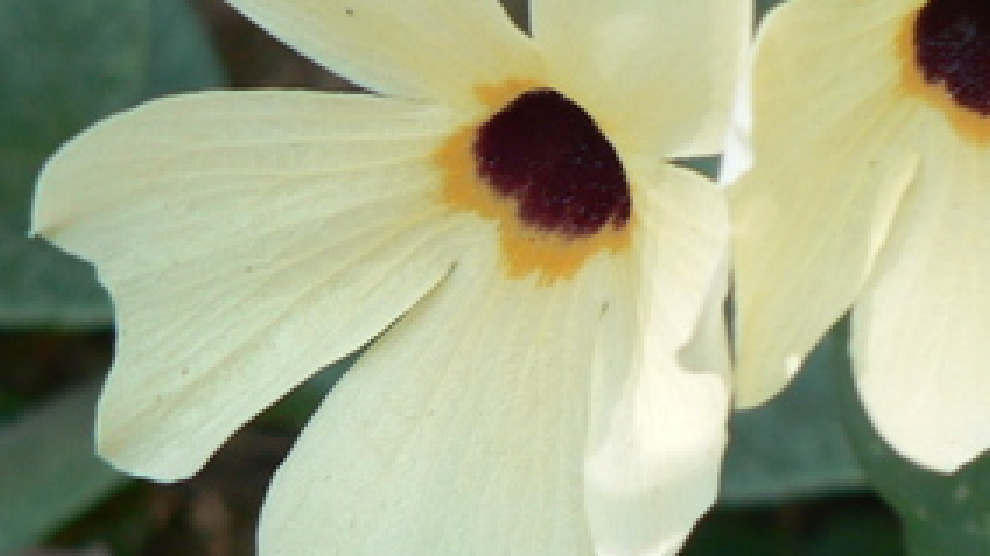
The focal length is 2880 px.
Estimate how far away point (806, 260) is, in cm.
13.8
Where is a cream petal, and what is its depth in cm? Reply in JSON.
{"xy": [243, 253], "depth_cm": 14.5}
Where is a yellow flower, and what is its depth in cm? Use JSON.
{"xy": [428, 236], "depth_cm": 14.9}
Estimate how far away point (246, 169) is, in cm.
14.5
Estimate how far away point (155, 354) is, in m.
0.143
